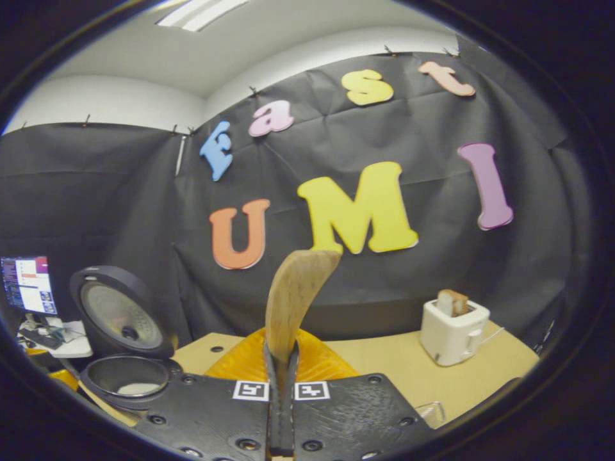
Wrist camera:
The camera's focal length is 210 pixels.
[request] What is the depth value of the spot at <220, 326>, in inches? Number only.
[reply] 35.0
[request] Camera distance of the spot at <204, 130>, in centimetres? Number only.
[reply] 111.2
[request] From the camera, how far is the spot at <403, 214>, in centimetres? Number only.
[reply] 59.7
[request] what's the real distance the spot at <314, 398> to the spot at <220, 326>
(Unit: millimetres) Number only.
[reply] 1051
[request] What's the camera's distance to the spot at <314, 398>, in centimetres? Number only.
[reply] 5.4
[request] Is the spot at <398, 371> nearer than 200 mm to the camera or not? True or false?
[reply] false
